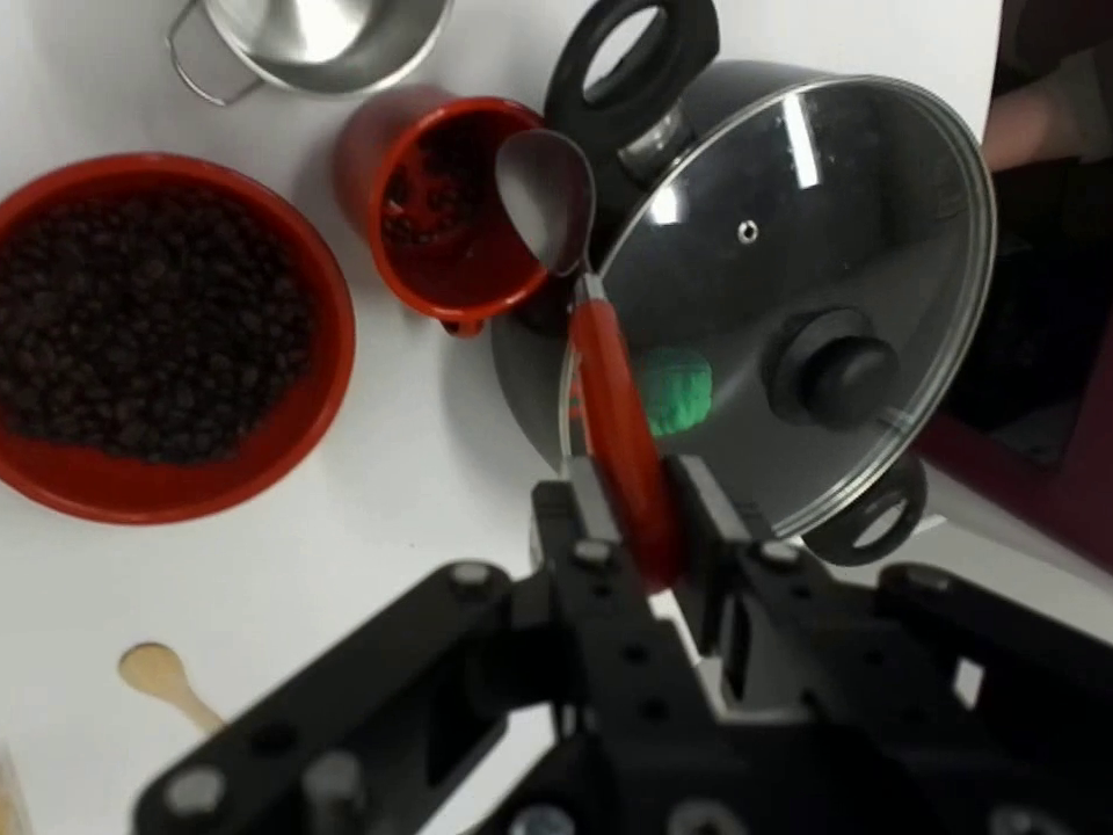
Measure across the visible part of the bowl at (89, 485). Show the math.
Real span: about 15.3 cm
Opposite edges: (142, 153), (142, 523)
Apparent span = 523 - 153 = 370 px
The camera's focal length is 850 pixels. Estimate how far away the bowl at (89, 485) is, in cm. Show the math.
Depth = focal length * real span / apparent span = 850 * 15.3 / 370 = 35.1 cm
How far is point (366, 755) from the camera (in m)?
0.093
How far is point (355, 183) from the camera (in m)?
0.347
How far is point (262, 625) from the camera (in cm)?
49.8
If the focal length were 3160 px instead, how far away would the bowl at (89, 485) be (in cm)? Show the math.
Depth = focal length * real span / apparent span = 3160 * 15.3 / 370 = 130.7 cm
